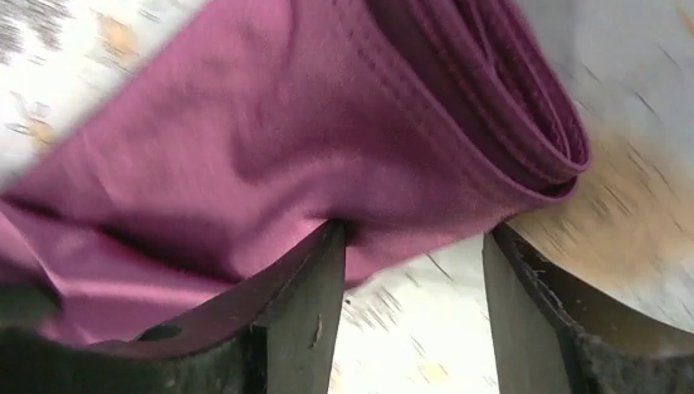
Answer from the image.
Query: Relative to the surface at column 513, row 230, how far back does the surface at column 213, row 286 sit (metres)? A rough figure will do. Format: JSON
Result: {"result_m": 0.06}
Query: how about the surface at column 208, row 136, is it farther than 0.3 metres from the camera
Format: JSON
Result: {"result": false}
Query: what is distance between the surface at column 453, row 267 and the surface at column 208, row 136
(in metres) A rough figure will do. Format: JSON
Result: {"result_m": 0.08}
